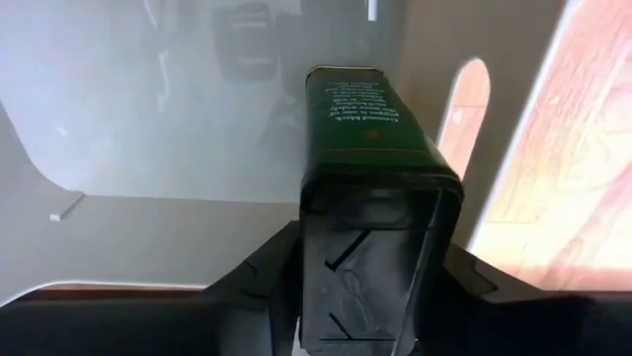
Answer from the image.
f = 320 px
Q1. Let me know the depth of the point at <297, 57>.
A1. approximately 5.4 in

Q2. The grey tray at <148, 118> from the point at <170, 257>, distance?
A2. approximately 2.6 in

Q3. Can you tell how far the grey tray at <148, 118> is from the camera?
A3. approximately 6.0 in

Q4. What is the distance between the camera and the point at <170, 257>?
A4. approximately 5.8 in

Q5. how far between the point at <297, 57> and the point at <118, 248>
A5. approximately 4.8 in

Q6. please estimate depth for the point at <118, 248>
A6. approximately 5.9 in

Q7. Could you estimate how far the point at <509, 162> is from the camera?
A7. approximately 6.6 in

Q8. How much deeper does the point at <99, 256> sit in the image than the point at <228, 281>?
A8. approximately 3.1 in

